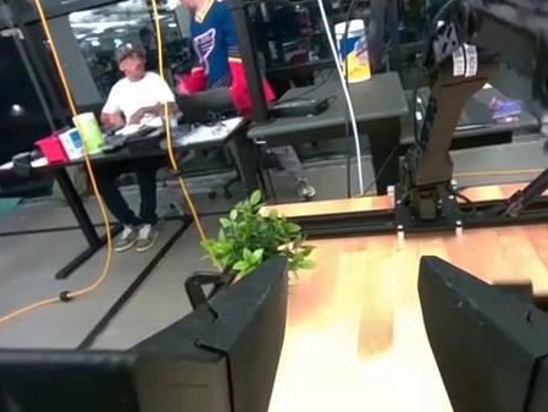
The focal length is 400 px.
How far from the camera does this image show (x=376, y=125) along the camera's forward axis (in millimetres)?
1068

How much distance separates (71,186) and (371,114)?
8.259 ft

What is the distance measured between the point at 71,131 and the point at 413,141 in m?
1.972

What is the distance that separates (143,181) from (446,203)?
2405 mm

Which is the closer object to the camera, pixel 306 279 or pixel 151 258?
pixel 306 279

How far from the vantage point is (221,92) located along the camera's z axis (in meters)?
2.295

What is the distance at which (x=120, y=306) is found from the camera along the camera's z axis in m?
2.304

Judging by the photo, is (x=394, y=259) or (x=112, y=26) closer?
(x=394, y=259)

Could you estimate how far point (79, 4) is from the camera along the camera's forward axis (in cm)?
351.7

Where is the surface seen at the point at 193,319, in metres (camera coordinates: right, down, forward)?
(-0.014, 0.020, 0.071)

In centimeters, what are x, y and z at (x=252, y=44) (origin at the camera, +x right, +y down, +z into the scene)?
(-5.8, -44.4, 109.6)

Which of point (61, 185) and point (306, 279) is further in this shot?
point (61, 185)

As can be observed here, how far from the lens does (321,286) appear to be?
67.4 centimetres

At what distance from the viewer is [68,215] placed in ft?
12.658

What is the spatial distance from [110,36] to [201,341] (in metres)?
4.084

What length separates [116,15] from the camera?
11.494 ft

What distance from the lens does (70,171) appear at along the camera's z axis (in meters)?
3.150

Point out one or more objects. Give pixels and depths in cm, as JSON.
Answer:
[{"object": "desk", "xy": [208, 136], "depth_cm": 209.4}]
